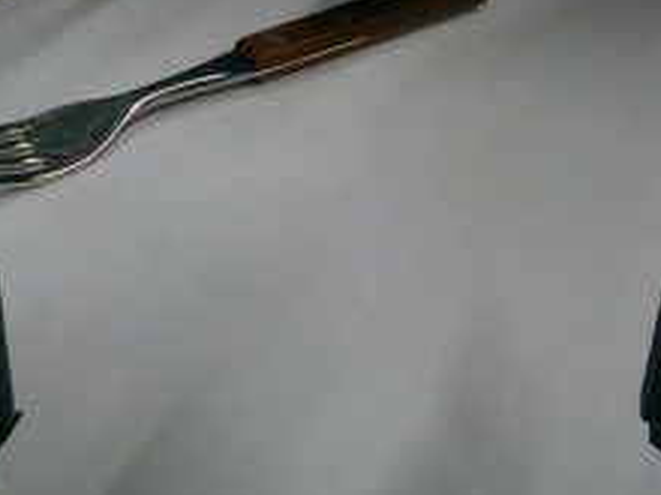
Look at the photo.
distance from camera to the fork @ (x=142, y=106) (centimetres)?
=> I'd estimate 17.7 centimetres.
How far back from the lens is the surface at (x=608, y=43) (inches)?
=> 9.5 inches.
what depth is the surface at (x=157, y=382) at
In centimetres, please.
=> The surface at (x=157, y=382) sits about 13.0 centimetres away.
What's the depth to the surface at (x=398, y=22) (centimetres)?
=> Depth: 21.6 centimetres.
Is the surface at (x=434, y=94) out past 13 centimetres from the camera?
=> Yes
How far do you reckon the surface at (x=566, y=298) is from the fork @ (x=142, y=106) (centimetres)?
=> About 12.1 centimetres apart.
